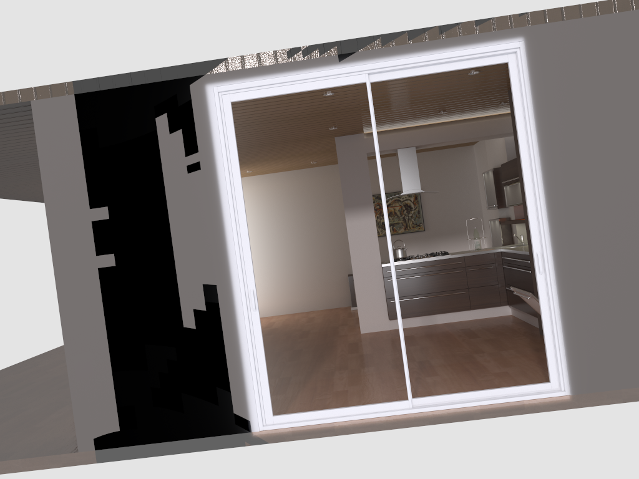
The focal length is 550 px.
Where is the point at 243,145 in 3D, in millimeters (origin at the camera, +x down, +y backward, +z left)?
(-1229, -7244, 992)

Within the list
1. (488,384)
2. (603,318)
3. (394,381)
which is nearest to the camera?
(603,318)

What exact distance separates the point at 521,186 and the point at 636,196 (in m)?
2.09

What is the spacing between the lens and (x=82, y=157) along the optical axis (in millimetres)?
4187

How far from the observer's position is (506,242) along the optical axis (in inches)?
321

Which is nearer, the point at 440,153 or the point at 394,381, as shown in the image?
the point at 394,381

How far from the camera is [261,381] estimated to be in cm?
417

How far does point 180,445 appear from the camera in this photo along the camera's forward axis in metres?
4.18

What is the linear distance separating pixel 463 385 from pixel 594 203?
178 cm

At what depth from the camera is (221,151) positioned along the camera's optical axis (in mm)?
4135

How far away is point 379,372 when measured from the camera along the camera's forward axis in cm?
538

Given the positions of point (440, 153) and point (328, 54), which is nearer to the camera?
point (328, 54)

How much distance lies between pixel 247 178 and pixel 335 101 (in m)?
5.29

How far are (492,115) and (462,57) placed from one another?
364 cm

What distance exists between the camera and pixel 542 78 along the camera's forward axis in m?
4.01

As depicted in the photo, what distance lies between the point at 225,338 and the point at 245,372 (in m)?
0.29

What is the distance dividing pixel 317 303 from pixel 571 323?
6.79 meters

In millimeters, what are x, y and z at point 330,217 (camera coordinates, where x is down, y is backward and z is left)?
(-408, -10490, -207)

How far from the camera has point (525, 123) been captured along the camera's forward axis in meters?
4.06

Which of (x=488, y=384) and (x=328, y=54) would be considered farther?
(x=488, y=384)

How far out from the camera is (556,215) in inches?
158

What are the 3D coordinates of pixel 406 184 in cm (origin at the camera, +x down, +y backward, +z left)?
(-75, -756, -119)

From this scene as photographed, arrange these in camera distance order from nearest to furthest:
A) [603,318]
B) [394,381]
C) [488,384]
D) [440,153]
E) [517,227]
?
[603,318] → [488,384] → [394,381] → [517,227] → [440,153]
